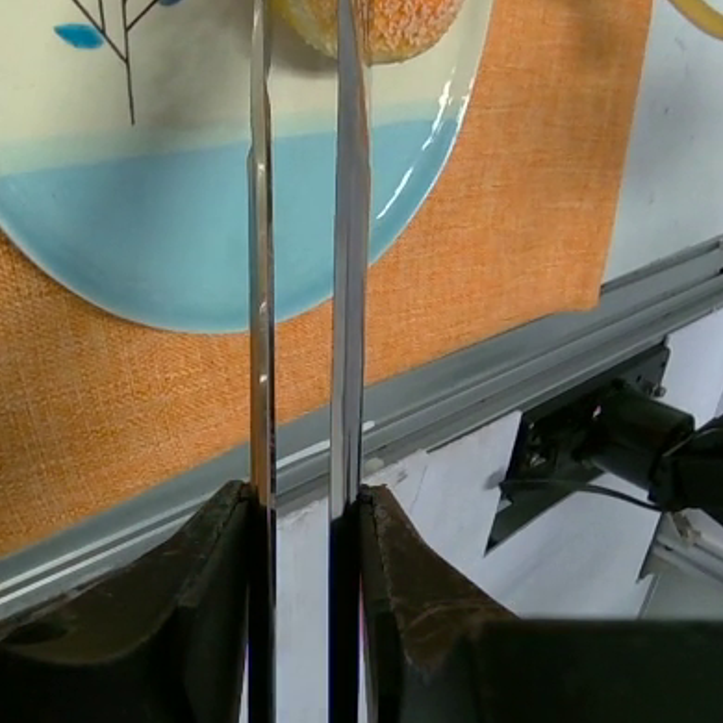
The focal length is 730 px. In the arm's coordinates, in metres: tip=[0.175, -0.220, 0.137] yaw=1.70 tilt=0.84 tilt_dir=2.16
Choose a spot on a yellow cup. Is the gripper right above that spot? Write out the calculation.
Yellow cup: at (722, 26)
Where the gripper would land: (52, 335)
Error right in the picture ≈ 0.262 m
Error up in the picture ≈ 0.076 m
Picture right, in the arm's axes = (cos(yaw), sin(yaw)) = (cos(1.70), sin(1.70)) = (-0.129, 0.992)
Picture up, in the arm's axes = (-sin(yaw), cos(yaw)) = (-0.992, -0.129)
Move = error right · picture right + error up · picture up = 0.262 · (-0.129, 0.992) + 0.076 · (-0.992, -0.129) = (-0.109, 0.250) m
New position = tip + move = (0.175, -0.220) + (-0.109, 0.250) = (0.066, 0.030) m
Length of the move = √((-0.109)² + 0.250²) = 0.273 m
Lined up (within 0.02 m)? 0.273 ≥ 0.02, so no
